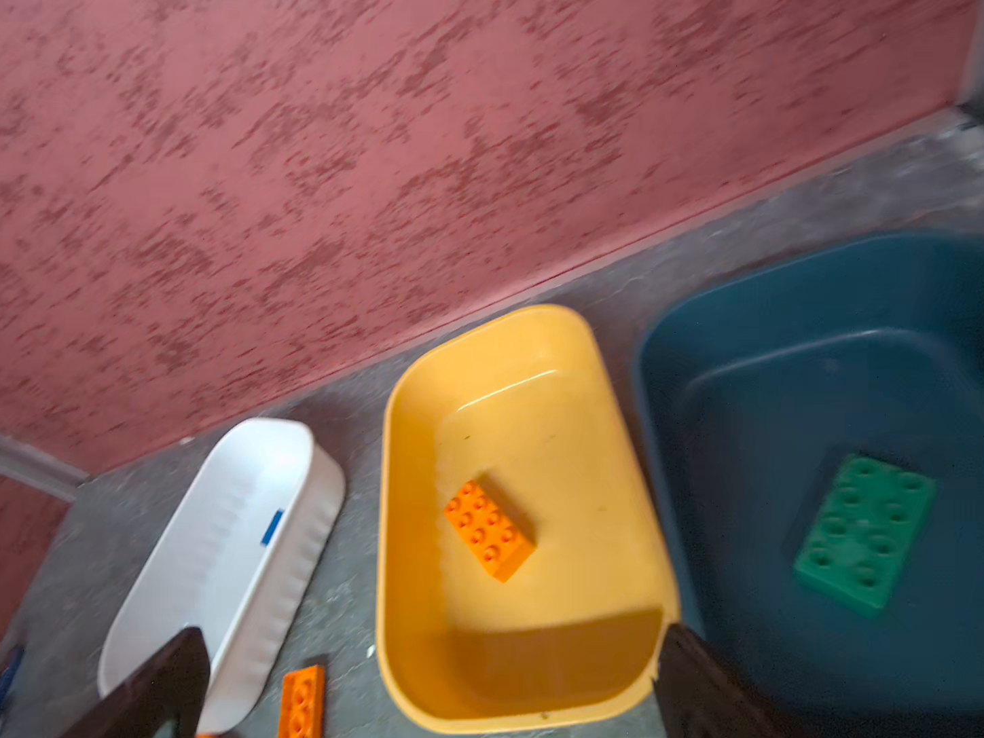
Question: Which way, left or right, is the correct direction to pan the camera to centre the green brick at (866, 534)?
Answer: Right.

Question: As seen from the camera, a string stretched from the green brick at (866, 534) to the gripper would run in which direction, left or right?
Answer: Left.

